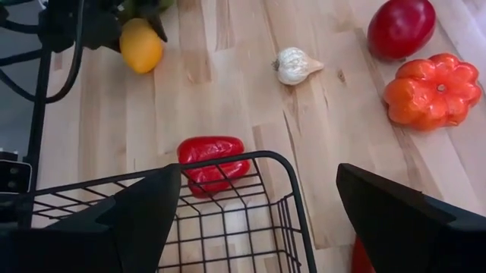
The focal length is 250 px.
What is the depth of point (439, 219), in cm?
6.0
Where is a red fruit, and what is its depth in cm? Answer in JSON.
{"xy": [402, 23], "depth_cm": 27.0}
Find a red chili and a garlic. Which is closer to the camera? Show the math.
Red chili: pixel (201, 148), depth ≈ 26.1 cm
Garlic: pixel (294, 64), depth ≈ 29.4 cm
Depths: 26.1 < 29.4
Answer: red chili
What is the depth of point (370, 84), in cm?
30.9
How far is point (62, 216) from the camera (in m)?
0.32
